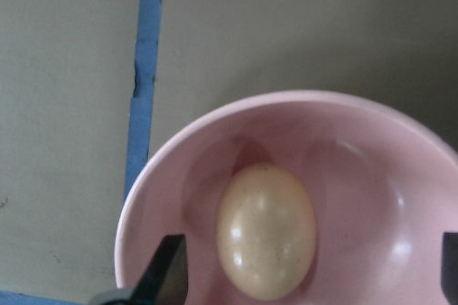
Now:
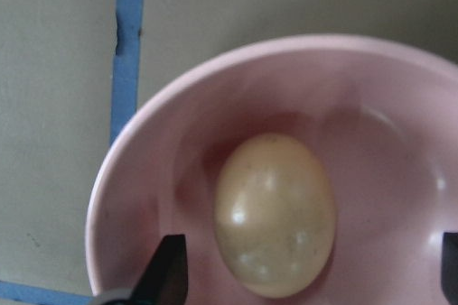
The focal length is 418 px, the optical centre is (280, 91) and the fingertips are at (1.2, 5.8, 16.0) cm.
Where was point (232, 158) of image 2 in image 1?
[231, 182]
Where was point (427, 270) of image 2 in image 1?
[395, 276]
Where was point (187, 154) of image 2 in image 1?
[194, 180]
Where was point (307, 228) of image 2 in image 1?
[292, 241]
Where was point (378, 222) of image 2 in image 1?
[352, 236]
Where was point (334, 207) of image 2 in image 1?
[315, 223]
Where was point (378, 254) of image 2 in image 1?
[354, 263]
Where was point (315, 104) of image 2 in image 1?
[300, 139]
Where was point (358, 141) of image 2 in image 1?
[335, 169]
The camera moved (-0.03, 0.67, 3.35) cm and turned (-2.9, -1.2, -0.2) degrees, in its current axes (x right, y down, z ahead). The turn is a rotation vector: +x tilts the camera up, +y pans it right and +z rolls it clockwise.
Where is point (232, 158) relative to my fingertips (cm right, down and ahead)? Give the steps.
In image 1: (231, 182)
Lens distortion: small
Corrected for the turn = (231, 182) rotated by (2.9, 1.2, 0.2) degrees = (240, 160)
Shift in x = 240 - 232 = 8 px, too small to triangulate
Depth by eye: about 14.6 cm
Right of the camera = (x - centre x) * depth / focal length = (232 - 280) * 14.6 / 418 = -1.7 cm
Down from the camera = (y - centre y) * depth / focal length = (158 - 91) * 14.6 / 418 = 2.3 cm
Offset = (right, down, depth) - fingertips = (-1.7, 2.3, 14.6) - (1.2, 5.8, 16.0) = (-2.9, -3.5, -1.4) cm
Between the fingers? no
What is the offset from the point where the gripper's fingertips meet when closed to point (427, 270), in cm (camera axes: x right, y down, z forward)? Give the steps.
In image 1: (395, 276)
Lens distortion: small
Corrected for the turn = (395, 276) rotated by (2.9, 1.2, 0.2) degrees = (401, 253)
Shift in x = 401 - 427 = -26 px
Pixels from centre = 401 - 280 = 121 px
Depth = (focal length * move right - pixels from centre * move ahead) / shift = (418 * (-0.03) - 121 * 3.35) / (-26) = (-12.54 - 405.35) / (-26) = -417.89 / (-26) = 16.1 cm
Right of the camera = (x - centre x) * depth / focal length = (427 - 280) * 16.1 / 418 = 5.7 cm
Down from the camera = (y - centre y) * depth / focal length = (270 - 91) * 16.1 / 418 = 6.9 cm
Offset = (right, down, depth) - fingertips = (5.7, 6.9, 16.1) - (1.2, 5.8, 16.0) = (4.5, 1.1, 0.1) cm
Between the fingers? maybe
